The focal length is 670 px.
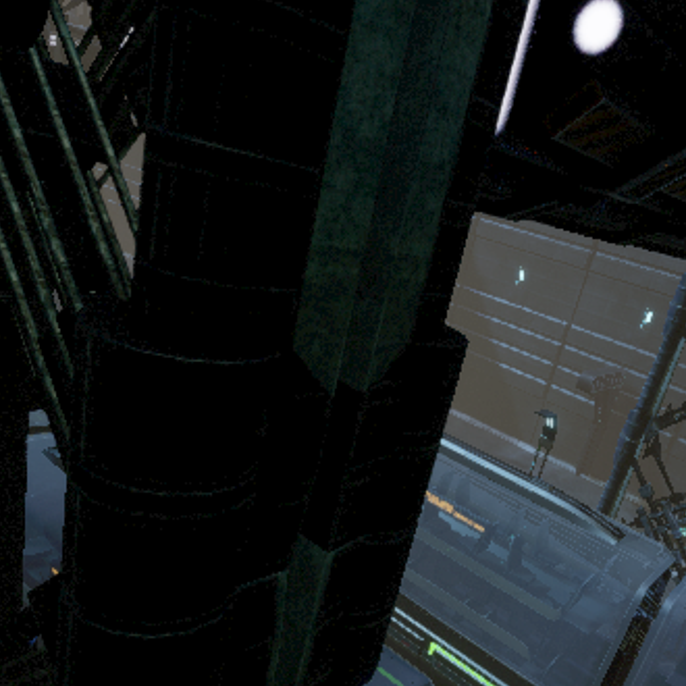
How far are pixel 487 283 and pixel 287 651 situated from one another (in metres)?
30.7

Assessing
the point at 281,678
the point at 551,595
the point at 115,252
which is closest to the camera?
the point at 115,252

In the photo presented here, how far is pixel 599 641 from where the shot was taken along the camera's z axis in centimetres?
1288

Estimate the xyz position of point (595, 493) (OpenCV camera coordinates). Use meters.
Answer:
(10.58, 6.28, 26.10)

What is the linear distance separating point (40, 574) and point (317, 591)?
9544 millimetres

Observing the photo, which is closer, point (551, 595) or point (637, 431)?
point (551, 595)

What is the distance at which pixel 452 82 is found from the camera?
5.35 feet

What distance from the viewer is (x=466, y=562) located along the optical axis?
12.4 metres

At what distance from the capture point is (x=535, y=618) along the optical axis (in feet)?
45.7

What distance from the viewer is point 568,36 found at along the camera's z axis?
1.99 m

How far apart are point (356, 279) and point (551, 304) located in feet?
96.5

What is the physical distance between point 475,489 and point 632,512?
22.6 feet

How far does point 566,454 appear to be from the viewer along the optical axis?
2901cm

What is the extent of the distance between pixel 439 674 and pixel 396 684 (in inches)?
98.9

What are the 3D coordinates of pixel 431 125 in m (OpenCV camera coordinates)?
(0.22, -0.49, 1.62)

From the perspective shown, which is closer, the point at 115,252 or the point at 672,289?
the point at 115,252

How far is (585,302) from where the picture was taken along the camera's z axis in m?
28.4

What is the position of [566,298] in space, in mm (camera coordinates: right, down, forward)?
(9948, -1892, 28958)

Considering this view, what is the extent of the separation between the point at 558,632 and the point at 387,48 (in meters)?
14.7

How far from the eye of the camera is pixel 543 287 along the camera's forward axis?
2971 cm

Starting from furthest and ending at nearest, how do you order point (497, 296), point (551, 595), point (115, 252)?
point (497, 296) → point (551, 595) → point (115, 252)

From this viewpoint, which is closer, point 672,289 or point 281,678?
point 281,678

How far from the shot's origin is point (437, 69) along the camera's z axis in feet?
5.17
